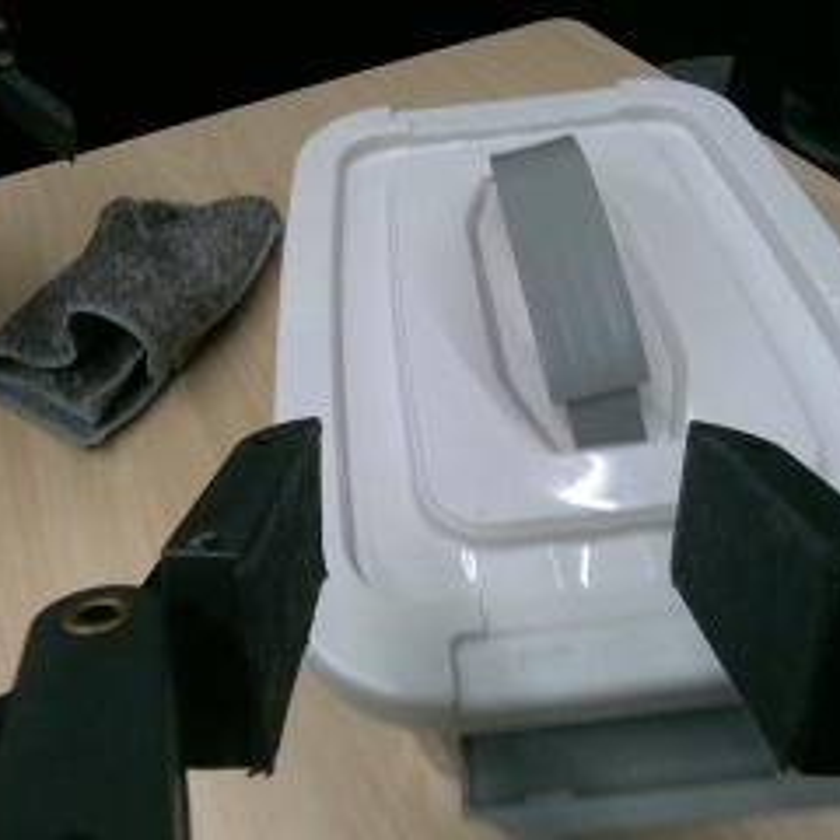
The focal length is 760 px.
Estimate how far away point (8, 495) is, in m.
0.36
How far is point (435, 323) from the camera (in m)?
0.22
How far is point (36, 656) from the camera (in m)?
0.06
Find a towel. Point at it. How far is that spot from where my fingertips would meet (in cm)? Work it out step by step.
Where the fingertips would meet: at (486, 464), depth ≈ 11.2 cm
Towel: at (89, 306), depth ≈ 34.9 cm
Forward = object depth - fingertip depth = 34.9 - 11.2 = 23.7 cm
Right of the fingertips ≈ -16.4 cm
Down from the fingertips ≈ -5.9 cm
Total distance = sqrt(forward^2 + right^2 + down^2) = sqrt(23.7^2 + (-16.4)^2 + (-5.9)^2) = 29.4 cm
